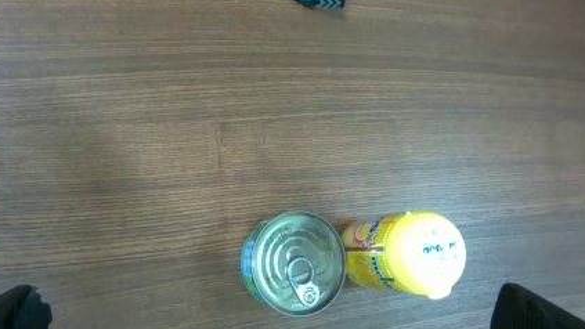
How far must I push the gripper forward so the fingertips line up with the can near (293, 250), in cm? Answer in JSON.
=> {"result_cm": 19.0}
